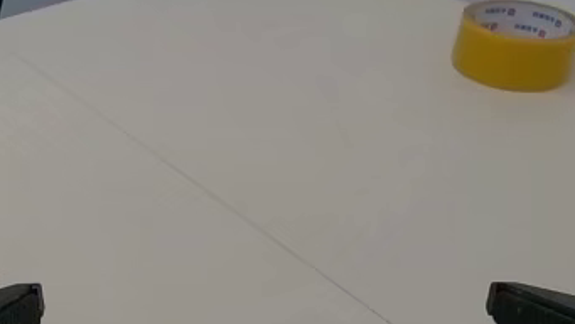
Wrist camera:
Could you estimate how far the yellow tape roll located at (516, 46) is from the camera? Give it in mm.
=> 466 millimetres
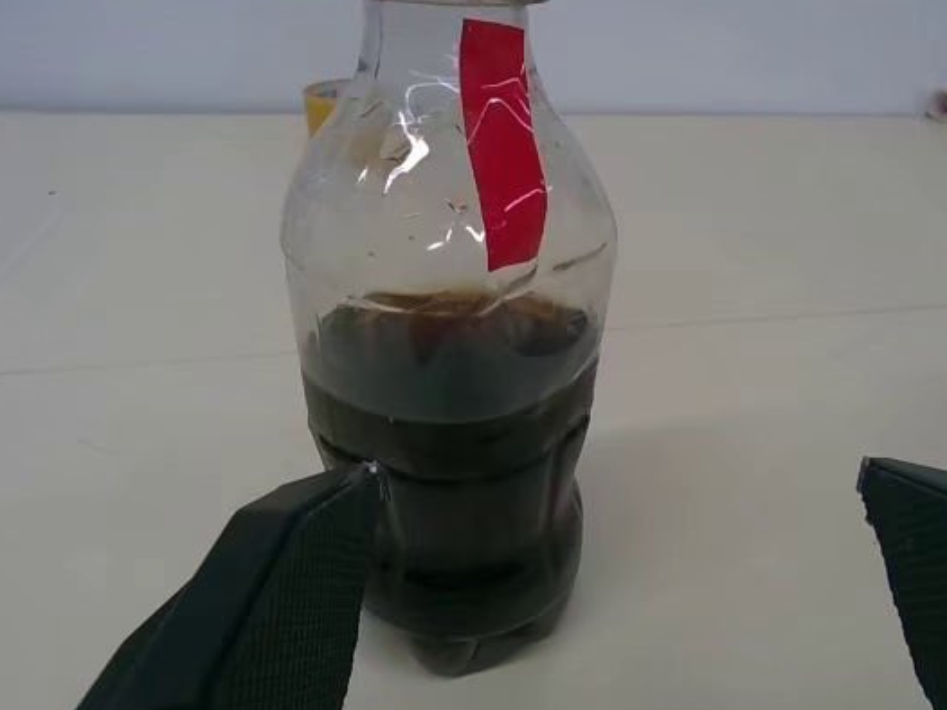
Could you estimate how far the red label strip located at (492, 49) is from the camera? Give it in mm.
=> 118 millimetres
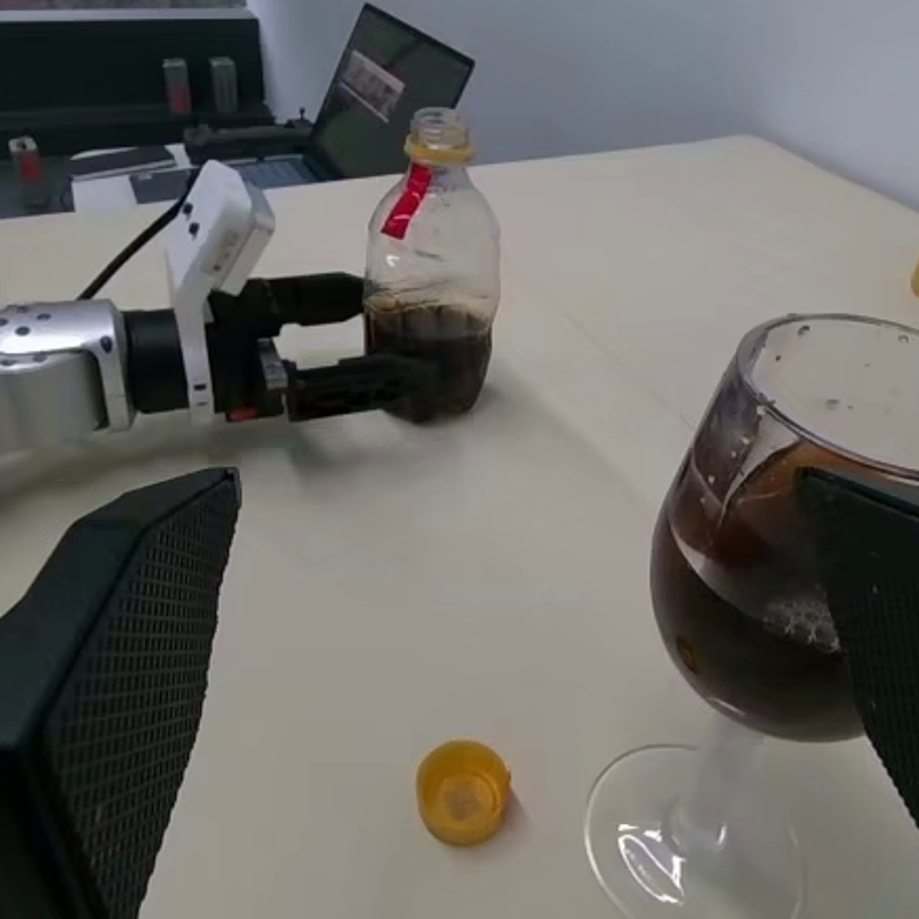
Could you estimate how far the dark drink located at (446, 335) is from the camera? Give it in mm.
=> 425 millimetres
